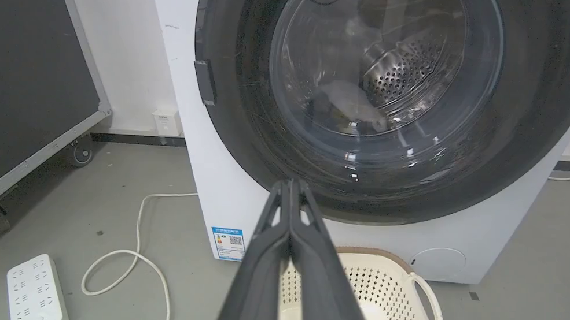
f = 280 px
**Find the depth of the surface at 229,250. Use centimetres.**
~65.1 cm

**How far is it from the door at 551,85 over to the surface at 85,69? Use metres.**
~1.263 m

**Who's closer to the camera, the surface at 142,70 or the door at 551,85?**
the door at 551,85

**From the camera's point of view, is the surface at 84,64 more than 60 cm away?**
yes

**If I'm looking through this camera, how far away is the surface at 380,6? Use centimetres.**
~37.0 cm

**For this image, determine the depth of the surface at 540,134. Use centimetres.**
~34.4 cm

